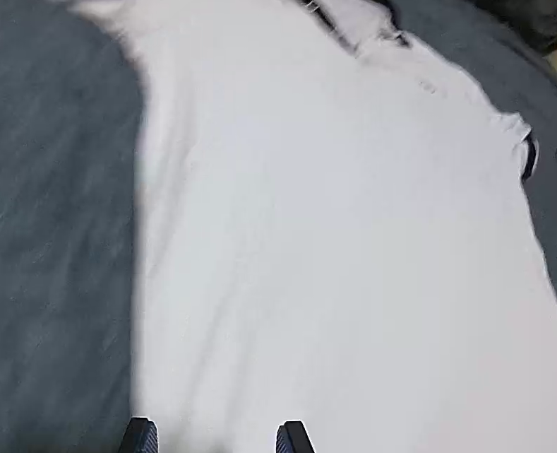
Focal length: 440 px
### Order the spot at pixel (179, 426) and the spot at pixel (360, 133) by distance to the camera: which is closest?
the spot at pixel (179, 426)

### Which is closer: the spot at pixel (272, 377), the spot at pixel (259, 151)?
the spot at pixel (272, 377)

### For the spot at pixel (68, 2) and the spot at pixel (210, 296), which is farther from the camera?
the spot at pixel (68, 2)

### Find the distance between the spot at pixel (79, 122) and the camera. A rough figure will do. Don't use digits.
twenty-three centimetres

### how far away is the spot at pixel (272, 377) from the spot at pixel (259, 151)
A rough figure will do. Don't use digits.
fifteen centimetres

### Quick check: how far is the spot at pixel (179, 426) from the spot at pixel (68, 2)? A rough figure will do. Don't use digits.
thirty-one centimetres

